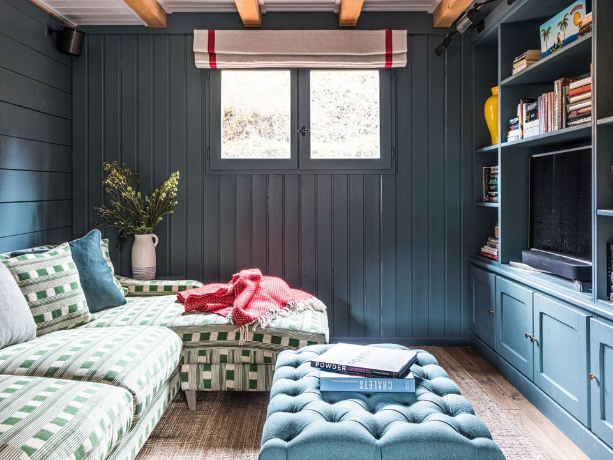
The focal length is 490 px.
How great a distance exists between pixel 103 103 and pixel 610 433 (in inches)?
141

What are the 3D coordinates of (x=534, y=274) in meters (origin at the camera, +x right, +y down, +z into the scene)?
(1.26, 0.24, 2.69)

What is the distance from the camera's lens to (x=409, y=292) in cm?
360

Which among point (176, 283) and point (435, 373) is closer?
point (435, 373)

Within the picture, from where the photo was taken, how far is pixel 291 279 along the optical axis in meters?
3.57

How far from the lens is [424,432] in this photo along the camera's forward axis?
4.56 ft

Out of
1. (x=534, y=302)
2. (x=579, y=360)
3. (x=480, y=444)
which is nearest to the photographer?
(x=480, y=444)

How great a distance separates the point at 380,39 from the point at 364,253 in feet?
5.02

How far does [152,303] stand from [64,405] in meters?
1.35

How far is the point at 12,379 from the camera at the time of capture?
173cm

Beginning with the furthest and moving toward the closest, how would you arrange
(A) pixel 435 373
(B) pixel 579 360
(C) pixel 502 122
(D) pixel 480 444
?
(C) pixel 502 122 → (B) pixel 579 360 → (A) pixel 435 373 → (D) pixel 480 444

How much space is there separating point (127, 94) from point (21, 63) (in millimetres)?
732

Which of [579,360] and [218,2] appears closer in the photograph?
[579,360]

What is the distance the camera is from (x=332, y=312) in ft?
11.8

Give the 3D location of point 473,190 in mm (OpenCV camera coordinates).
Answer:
(1224, -293, 3577)

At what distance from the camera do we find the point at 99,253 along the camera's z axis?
9.47ft

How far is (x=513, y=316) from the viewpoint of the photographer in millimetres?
2857

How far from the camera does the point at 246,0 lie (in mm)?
3117

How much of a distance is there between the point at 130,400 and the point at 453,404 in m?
1.13

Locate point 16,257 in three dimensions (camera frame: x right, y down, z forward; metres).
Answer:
(-1.42, 0.14, 2.41)

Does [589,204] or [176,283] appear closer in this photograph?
[589,204]

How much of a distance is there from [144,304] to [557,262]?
7.38ft

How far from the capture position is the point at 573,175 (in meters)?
2.49
